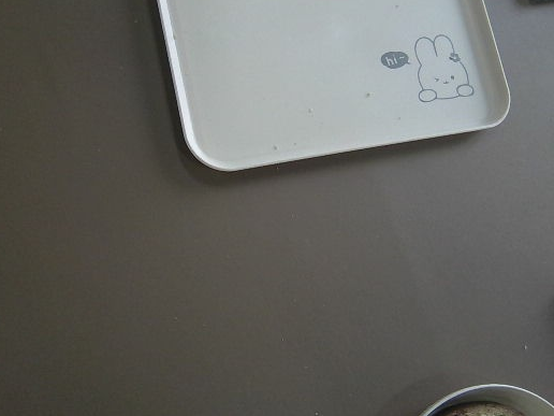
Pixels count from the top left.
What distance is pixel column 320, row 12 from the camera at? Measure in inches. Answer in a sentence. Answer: It's about 17.5 inches away.
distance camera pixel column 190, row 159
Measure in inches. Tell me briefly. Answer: About 15.6 inches.
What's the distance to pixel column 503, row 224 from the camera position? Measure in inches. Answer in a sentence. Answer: I'd estimate 18.0 inches.
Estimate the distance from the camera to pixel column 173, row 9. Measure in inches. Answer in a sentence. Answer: The camera is 16.2 inches from pixel column 173, row 9.
